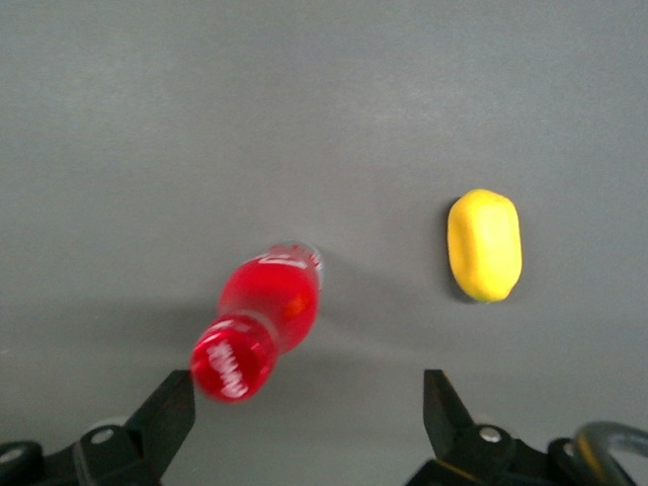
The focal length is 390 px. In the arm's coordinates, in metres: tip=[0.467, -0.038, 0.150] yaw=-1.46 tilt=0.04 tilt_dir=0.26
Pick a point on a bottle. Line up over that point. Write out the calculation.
Bottle: at (253, 316)
Where the gripper would land: (318, 292)
Gap right in the picture ≈ -0.022 m
Gap up in the picture ≈ 0.023 m, ignoring height (the point only appears below the landing spot because of the viewpoint)
Picture right, in the arm's axes = (cos(yaw), sin(yaw)) = (cos(-1.46), sin(-1.46)) = (0.111, -0.994)
Picture up, in the arm's axes = (-sin(yaw), cos(yaw)) = (0.994, 0.111)
Move = gap right × picture right + gap up × picture up = -0.022 × (0.111, -0.994) + 0.023 × (0.994, 0.111) = (0.020, 0.024) m
New position = tip + move = (0.467, -0.038) + (0.020, 0.024) = (0.487, -0.014) m
Length of the move = √(0.020² + 0.024²) = 0.031 m
Already lined up (within 0.02 m)? 0.031 ≥ 0.02, so no
